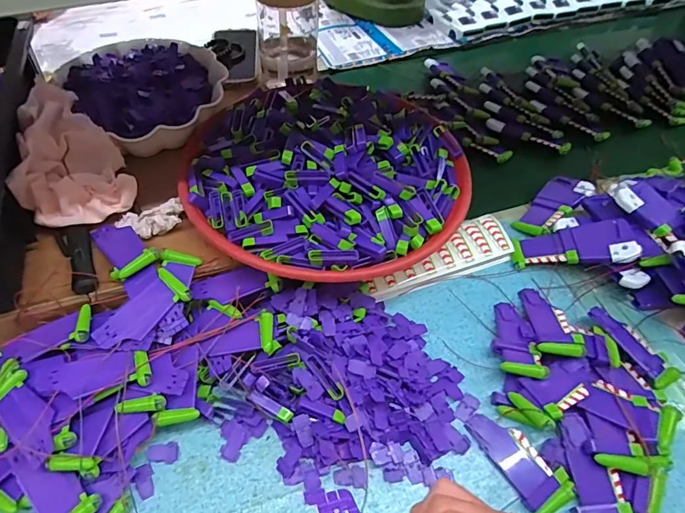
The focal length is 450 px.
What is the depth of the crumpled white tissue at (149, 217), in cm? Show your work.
Edge pixels: (115, 226), (181, 204)
True size ≈ 7.4 cm
Size in the image = √((181 - 115)² + (226 - 204)²) = 70 px
Distance = focal length · true size / size in the image = 450 · 7.4 / 70 = 47.6 cm
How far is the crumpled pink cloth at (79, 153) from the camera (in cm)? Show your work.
Edge pixels: (56, 85), (56, 228)
True size ≈ 15.5 cm
Size in the image = 228 - 85 = 143 px
Distance = focal length · true size / size in the image = 450 · 15.5 / 143 = 48.8 cm
